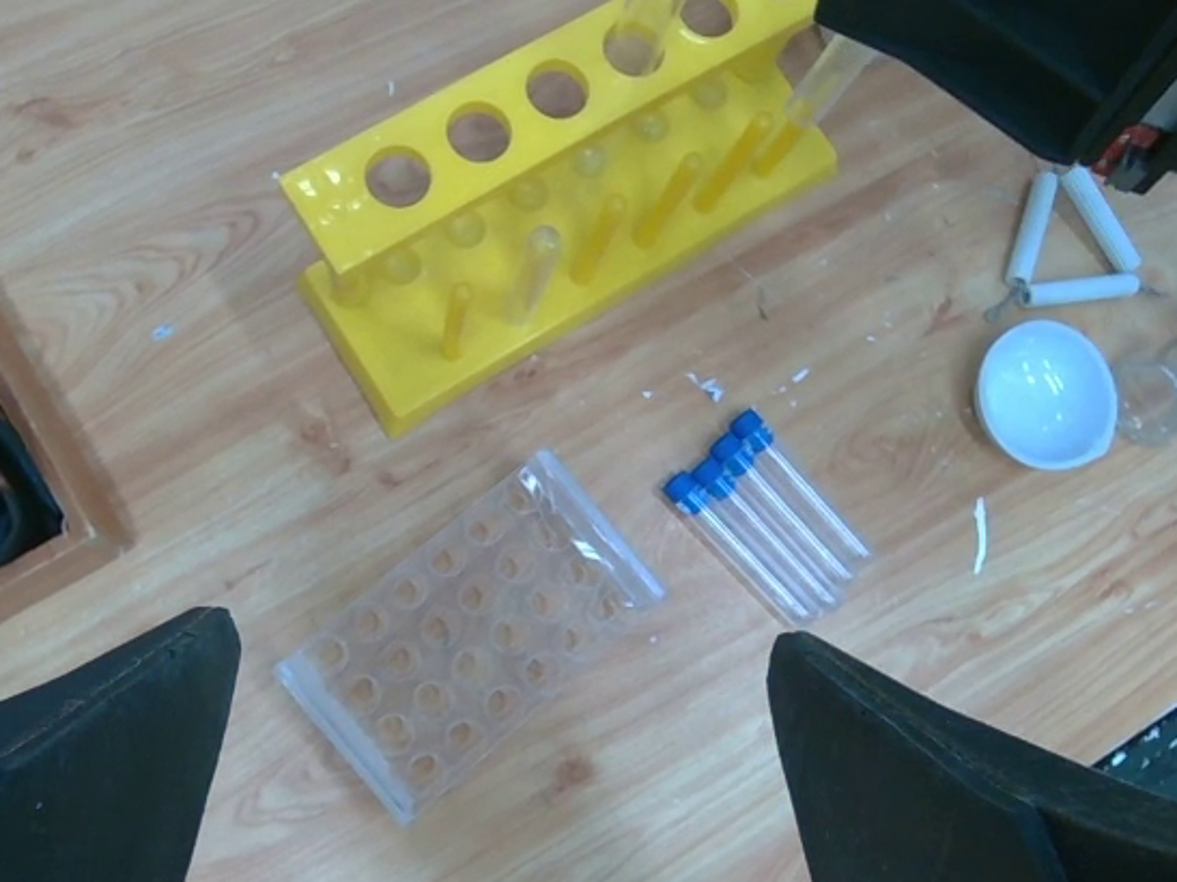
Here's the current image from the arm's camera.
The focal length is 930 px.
Input: Say whether the white bowl at (1046, 399) appears up or down from the yellow test-tube rack at (642, 166) in the image.
Output: Down.
Input: quick one: does the white bowl at (1046, 399) move right or left to get to the yellow test-tube rack at (642, 166)?
Output: Left.
Input: Is the width of the white bowl at (1046, 399) shorter than 1.9 inches? Answer yes or no.
Output: No.
